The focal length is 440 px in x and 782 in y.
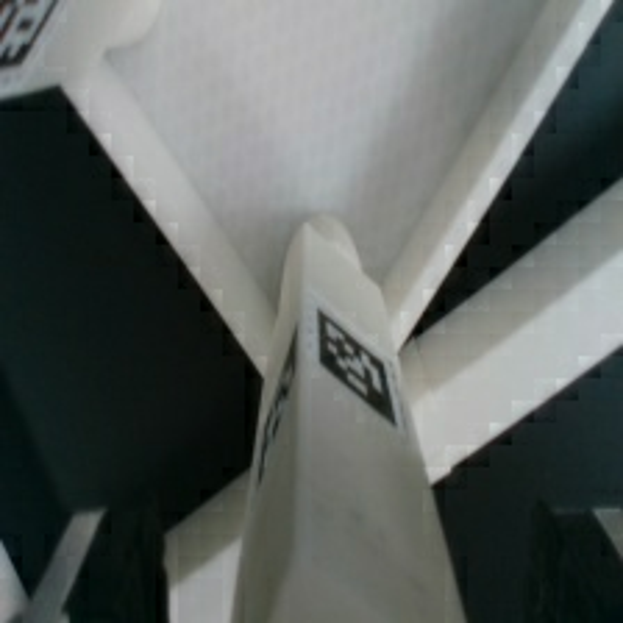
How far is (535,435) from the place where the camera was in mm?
200

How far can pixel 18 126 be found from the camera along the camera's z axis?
0.173 metres

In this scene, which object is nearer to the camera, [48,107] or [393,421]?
[393,421]

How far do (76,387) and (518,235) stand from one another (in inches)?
7.60

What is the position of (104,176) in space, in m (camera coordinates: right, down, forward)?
(-0.085, -0.029, 0.177)

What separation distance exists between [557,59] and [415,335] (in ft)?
0.252

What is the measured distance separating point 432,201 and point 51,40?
0.436 feet

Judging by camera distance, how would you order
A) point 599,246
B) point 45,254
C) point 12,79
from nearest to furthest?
1. point 12,79
2. point 599,246
3. point 45,254

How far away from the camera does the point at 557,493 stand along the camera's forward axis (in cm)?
20.6

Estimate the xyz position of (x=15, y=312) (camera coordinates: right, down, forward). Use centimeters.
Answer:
(-12.9, 0.2, 18.8)

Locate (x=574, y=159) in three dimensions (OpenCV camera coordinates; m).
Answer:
(0.102, -0.033, 0.174)

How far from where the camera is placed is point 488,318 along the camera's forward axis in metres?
0.171

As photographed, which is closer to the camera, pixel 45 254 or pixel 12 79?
pixel 12 79

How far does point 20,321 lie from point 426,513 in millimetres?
182

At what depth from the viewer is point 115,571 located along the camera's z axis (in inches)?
2.80

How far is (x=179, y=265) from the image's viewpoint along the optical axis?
18.4cm

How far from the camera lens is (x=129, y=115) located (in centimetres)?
15.8

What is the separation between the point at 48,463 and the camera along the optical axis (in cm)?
20.3

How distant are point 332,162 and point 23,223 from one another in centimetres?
12.7

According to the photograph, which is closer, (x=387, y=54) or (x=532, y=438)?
(x=387, y=54)

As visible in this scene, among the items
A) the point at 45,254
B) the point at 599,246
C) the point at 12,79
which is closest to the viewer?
the point at 12,79

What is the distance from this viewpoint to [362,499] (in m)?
0.076
